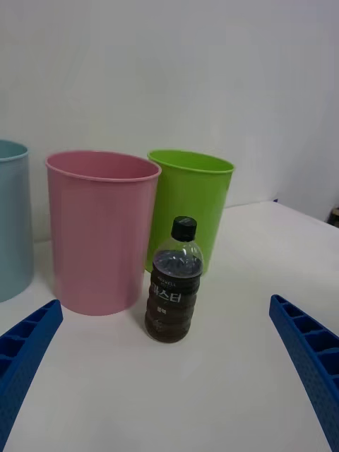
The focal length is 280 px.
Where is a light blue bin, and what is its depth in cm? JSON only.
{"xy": [12, 219], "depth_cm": 39.0}
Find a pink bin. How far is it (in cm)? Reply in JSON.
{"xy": [100, 230], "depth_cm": 36.4}
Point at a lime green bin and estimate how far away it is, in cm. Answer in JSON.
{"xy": [189, 206], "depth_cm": 47.2}
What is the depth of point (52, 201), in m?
0.37
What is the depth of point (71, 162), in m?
0.44
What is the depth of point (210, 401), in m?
0.32
